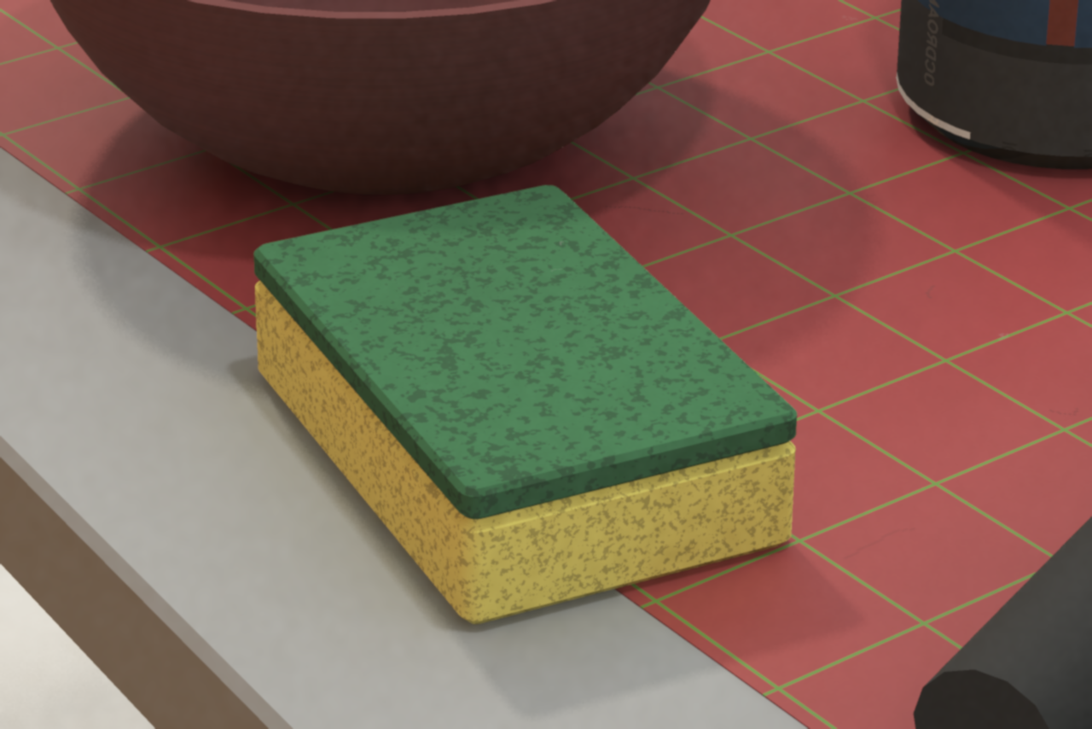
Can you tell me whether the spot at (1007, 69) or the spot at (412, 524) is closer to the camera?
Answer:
The spot at (412, 524).
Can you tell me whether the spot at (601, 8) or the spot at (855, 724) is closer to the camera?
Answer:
The spot at (855, 724).
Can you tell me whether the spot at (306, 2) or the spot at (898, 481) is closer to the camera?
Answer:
The spot at (898, 481).
